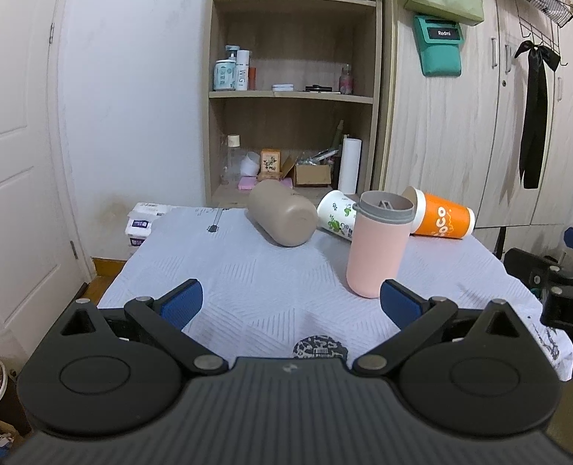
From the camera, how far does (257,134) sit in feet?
3.278

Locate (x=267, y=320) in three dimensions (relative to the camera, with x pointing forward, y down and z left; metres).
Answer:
(0.275, 0.091, 0.020)

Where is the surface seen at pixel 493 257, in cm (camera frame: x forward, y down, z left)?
(38.9, 5.1, -36.3)

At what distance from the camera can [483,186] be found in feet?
2.454

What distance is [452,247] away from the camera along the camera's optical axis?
1.387 feet

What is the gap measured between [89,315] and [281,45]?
3.444 ft

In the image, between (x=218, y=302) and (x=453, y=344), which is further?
(x=218, y=302)

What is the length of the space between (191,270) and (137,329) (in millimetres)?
277

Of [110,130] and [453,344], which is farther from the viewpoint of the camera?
[110,130]

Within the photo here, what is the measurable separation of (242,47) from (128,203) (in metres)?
0.873

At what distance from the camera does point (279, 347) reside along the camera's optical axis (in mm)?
244

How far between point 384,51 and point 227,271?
70.3cm

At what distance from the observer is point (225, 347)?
0.239 metres

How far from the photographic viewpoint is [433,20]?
1.597ft

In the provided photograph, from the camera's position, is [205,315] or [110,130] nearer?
[205,315]

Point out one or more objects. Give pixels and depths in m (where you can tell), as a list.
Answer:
- pale patterned cloth (248, 277): 0.340 m
- white door (20, 173)

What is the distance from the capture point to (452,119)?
0.652m

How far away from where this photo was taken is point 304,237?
1.326ft
